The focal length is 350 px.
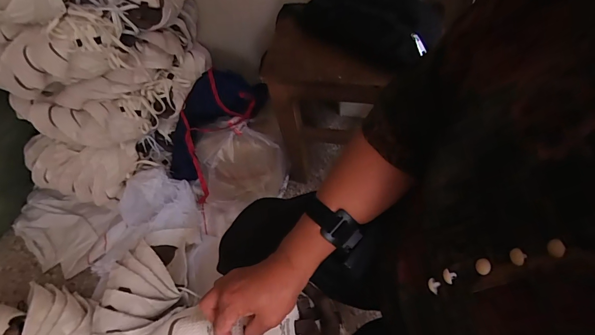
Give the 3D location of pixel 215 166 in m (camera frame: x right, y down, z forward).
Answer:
(-0.197, -0.003, 0.839)

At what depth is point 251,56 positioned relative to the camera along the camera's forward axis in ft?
3.497

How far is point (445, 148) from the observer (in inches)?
10.52

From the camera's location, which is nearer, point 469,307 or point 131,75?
point 469,307

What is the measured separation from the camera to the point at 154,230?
2.991 feet

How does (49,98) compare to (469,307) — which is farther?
(49,98)

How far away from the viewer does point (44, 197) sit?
1043 mm

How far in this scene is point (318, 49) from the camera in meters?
0.633

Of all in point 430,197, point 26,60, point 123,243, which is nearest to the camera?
point 430,197

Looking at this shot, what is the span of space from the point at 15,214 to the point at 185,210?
0.577 metres

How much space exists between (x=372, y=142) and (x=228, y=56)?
84.5 centimetres

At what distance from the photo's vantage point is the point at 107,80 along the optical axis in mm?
795

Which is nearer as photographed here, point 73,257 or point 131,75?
point 131,75

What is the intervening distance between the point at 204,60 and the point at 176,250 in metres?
0.511

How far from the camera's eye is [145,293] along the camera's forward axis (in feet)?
2.434

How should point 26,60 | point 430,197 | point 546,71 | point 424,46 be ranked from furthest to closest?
point 26,60 > point 424,46 > point 430,197 > point 546,71

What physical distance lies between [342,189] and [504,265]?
0.175 metres

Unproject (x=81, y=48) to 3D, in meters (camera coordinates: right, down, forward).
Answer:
(-0.439, -0.242, 0.703)

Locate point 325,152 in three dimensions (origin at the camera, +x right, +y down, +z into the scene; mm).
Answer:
(83, -45, 1025)

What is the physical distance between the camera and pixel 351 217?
0.374m

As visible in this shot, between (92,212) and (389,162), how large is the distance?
1010 mm

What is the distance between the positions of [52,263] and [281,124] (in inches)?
29.56

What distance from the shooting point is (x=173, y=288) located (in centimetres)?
78.4
